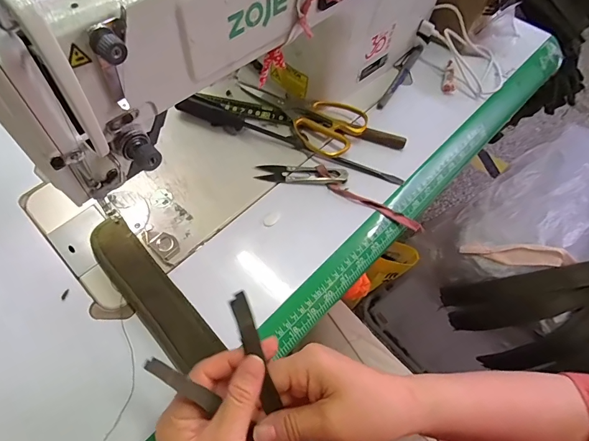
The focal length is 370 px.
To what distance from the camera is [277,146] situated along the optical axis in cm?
43.9

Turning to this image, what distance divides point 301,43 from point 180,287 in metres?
0.296

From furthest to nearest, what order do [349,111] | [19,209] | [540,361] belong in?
[540,361], [349,111], [19,209]

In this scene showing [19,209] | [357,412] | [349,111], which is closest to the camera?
[357,412]

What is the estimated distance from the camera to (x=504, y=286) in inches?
27.53

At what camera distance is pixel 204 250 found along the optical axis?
0.369 metres

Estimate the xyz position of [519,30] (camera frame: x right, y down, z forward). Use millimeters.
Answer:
(333, -283, 590)

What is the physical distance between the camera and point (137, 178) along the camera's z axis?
406mm

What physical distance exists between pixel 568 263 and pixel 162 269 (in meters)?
0.690

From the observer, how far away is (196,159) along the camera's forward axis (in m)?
0.426

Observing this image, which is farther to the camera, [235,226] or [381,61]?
[381,61]

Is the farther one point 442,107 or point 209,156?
point 442,107

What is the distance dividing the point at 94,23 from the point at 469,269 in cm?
70.0

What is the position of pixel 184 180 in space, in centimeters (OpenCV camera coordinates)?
(-12.4, -4.5, 41.1)

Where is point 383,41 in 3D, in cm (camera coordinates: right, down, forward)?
(10.5, -21.5, 46.2)

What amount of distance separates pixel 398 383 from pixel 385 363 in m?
0.257

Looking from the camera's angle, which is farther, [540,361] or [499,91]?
[540,361]

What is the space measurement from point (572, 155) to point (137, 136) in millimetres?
875

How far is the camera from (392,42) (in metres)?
0.482

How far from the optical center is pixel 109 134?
25.7 centimetres

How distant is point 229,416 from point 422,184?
12.82 inches

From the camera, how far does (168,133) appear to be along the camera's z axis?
438 millimetres

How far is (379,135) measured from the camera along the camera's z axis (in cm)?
45.2
